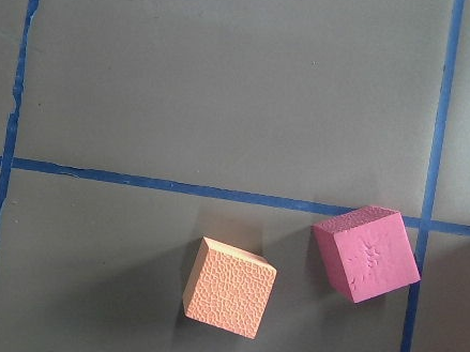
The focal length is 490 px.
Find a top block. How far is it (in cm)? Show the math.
Position in the image: (366, 251)
Edge pixels: (353, 211), (380, 294)
Apparent size = sqrt((380 - 353)^2 + (294 - 211)^2) = 87 px
Real size: about 7.7 cm
Depth = focal length * real size / apparent size = 490 * 7.7 / 87 = 43.4 cm
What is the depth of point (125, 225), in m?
0.462
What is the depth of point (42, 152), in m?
0.459
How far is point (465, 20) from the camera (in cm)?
47.5
